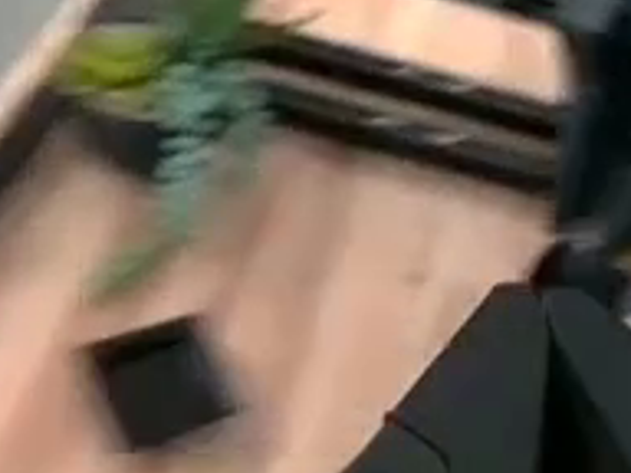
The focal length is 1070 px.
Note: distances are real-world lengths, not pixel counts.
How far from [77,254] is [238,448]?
0.14 m

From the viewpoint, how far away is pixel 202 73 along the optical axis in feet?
1.90

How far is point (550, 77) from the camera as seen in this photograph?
723mm

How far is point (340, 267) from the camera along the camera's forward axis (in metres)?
0.60

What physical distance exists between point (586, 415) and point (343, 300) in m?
0.50

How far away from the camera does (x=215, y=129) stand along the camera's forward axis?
588 mm

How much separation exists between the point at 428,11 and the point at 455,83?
0.317 feet

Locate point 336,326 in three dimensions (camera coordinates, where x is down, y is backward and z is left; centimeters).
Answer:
(4.7, -56.6, -1.3)

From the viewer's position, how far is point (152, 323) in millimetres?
553

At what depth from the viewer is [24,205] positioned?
597 mm

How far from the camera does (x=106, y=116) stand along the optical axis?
1.903 ft

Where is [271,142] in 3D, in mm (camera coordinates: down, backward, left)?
(-58, -656, 25)

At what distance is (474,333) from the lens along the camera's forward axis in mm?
91

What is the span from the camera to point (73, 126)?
640 mm

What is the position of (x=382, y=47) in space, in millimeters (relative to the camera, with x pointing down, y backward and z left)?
(-129, -718, -47)
